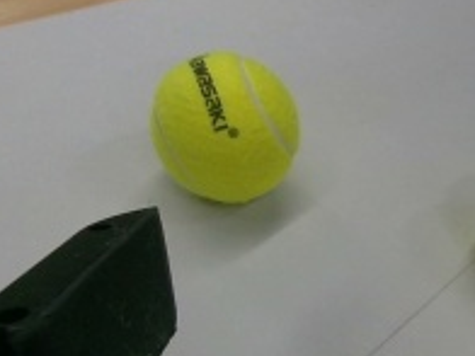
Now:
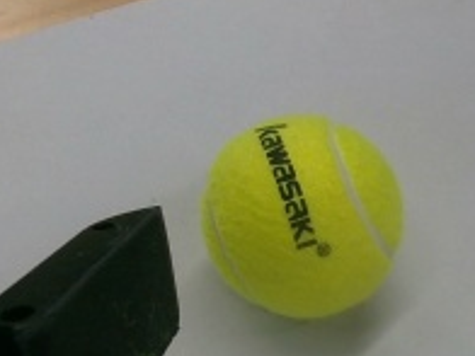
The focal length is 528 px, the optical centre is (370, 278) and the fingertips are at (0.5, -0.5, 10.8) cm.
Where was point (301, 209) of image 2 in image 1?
[217, 103]
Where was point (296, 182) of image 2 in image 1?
[213, 86]
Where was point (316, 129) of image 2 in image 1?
[230, 57]
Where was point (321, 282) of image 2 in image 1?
[233, 157]
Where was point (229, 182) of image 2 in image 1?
[167, 91]
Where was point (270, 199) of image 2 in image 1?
[194, 97]
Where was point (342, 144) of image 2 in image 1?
[248, 66]
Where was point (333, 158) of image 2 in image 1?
[240, 73]
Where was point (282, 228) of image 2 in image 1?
[203, 117]
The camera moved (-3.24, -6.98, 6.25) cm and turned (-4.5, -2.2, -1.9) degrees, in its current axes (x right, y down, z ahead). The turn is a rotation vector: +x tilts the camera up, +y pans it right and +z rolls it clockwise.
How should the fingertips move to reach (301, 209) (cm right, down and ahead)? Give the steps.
Same point in image 1: (217, 103)
Lens distortion: small
Without the rotation = (217, 103) rotated by (4.5, 2.2, 1.9) degrees = (241, 53)
Parallax in y = 53 - 209 = -156 px
Pixels from centre = 53 - 278 = -225 px
Depth = (focal length · move down - pixels from centre · move ahead) / parallax = (528 · (-6.98) - (-225) · 6.25) / (-156) = (-3685.44 - (-1406.25)) / (-156) = -2279.19 / (-156) = 14.6 cm
Right of the camera = (x - centre x) · depth / focal length = (301 - 370) · 14.6 / 528 = -1.9 cm
Down from the camera = (y - centre y) · depth / focal length = (209 - 278) · 14.6 / 528 = -1.9 cm
From the fingertips = (right, down, depth) - fingertips = (-1.9, -1.9, 14.6) - (0.5, -0.5, 10.8) = (-2.4, -1.4, 3.8) cm
Would closing now pinch that exact spot? no
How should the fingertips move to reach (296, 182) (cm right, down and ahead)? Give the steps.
Same point in image 1: (213, 86)
Lens distortion: small
Without the rotation = (213, 86) rotated by (4.5, 2.2, 1.9) degrees = (237, 35)
Parallax in y = 35 - 182 = -147 px
Pixels from centre = 35 - 278 = -243 px
Depth = (focal length · move down - pixels from centre · move ahead) / parallax = (528 · (-6.98) - (-243) · 6.25) / (-147) = (-3685.44 - (-1518.75)) / (-147) = -2166.69 / (-147) = 14.7 cm
Right of the camera = (x - centre x) · depth / focal length = (296 - 370) · 14.7 / 528 = -2.1 cm
Down from the camera = (y - centre y) · depth / focal length = (182 - 278) · 14.7 / 528 = -2.7 cm
From the fingertips = (right, down, depth) - fingertips = (-2.1, -2.7, 14.7) - (0.5, -0.5, 10.8) = (-2.6, -2.2, 3.9) cm
Would closing now pinch that exact spot? no
